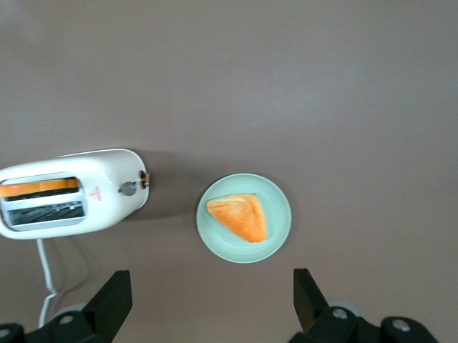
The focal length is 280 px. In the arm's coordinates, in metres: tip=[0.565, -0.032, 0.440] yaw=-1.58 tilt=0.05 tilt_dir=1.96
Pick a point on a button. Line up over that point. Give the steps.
Button: at (127, 189)
Where the gripper would land: (237, 166)
Gap right in the image ≈ -0.179 m
Gap up in the image ≈ -0.017 m
Image right, in the arm's axes = (cos(yaw), sin(yaw)) = (cos(-1.58), sin(-1.58)) = (-0.009, -1.000)
Image up, in the arm's axes = (-sin(yaw), cos(yaw)) = (1.000, -0.009)
Move = gap right · image right + gap up · image up = -0.179 · (-0.009, -1.000) + (-0.017) · (1.000, -0.009) = (-0.015, 0.179) m
New position = tip + move = (0.565, -0.032) + (-0.015, 0.179) = (0.550, 0.147) m
Length of the move = √((-0.015)² + 0.179²) = 0.180 m
Lined up before the move (within 0.02 m)? 0.180 ≥ 0.02, so no
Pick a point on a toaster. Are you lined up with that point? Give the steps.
Toaster: at (71, 200)
Where the gripper would land: (237, 166)
Gap right in the image ≈ -0.270 m
Gap up in the image ≈ -0.031 m
Image right, in the arm's axes = (cos(yaw), sin(yaw)) = (cos(-1.58), sin(-1.58)) = (-0.009, -1.000)
Image up, in the arm's axes = (-sin(yaw), cos(yaw)) = (1.000, -0.009)
Move = gap right · image right + gap up · image up = -0.270 · (-0.009, -1.000) + (-0.031) · (1.000, -0.009) = (-0.029, 0.270) m
New position = tip + move = (0.565, -0.032) + (-0.029, 0.270) = (0.536, 0.238) m
Length of the move = √((-0.029)² + 0.270²) = 0.272 m
Lined up (within 0.02 m)? 0.272 ≥ 0.02, so no
